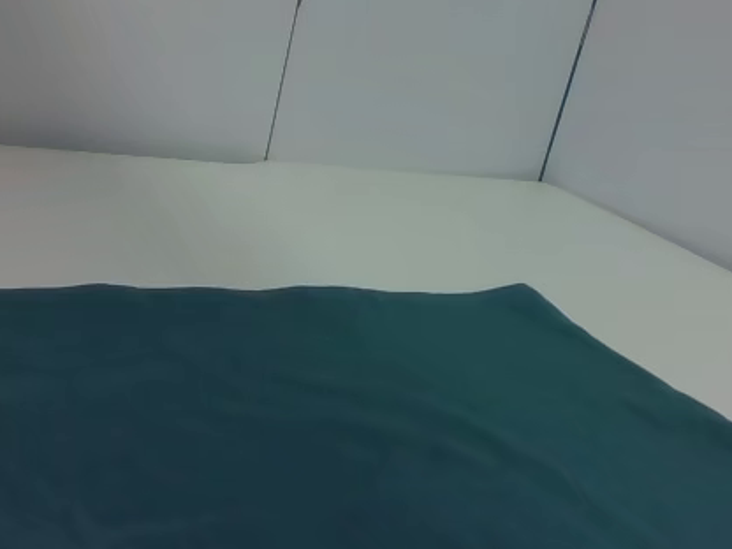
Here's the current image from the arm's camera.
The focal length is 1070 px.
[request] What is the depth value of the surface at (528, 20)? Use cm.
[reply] approx. 115.9 cm
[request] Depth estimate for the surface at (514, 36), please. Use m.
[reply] approx. 1.158 m
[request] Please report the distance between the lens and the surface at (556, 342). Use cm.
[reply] approx. 76.1 cm
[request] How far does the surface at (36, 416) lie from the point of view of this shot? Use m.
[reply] approx. 0.498 m
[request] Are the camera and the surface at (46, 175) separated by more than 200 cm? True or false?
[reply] false
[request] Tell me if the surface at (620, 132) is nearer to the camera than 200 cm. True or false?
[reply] true
